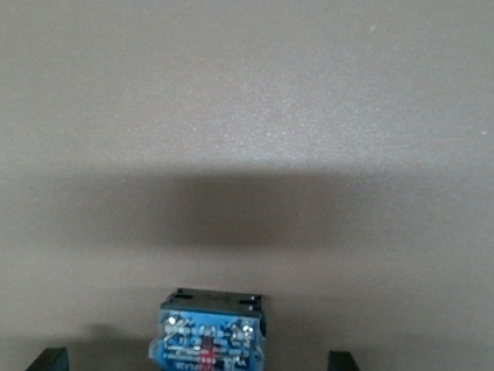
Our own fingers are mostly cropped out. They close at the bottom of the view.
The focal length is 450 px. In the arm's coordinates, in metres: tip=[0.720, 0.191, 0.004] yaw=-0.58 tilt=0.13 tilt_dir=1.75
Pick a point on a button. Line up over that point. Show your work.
Button: pixel (205, 356)
Spot straight below the gripper: (202, 363)
Offset right in the picture: about 0.004 m
Offset up in the picture: about 0.010 m
Picture right, in the arm's axes = (cos(yaw), sin(yaw)) = (cos(-0.58), sin(-0.58)) = (0.836, -0.548)
Picture up, in the arm's axes = (-sin(yaw), cos(yaw)) = (0.548, 0.836)
Move = offset right * picture right + offset up * picture up = 0.004 * (0.836, -0.548) + 0.010 * (0.548, 0.836) = (0.009, 0.006) m
Goal = tip + move = (0.720, 0.191) + (0.009, 0.006) = (0.729, 0.197) m
Distance to move = sqrt(0.009^2 + 0.006^2) = 0.011 m
Already lined up (within 0.02 m)? 0.011 < 0.02, so yes
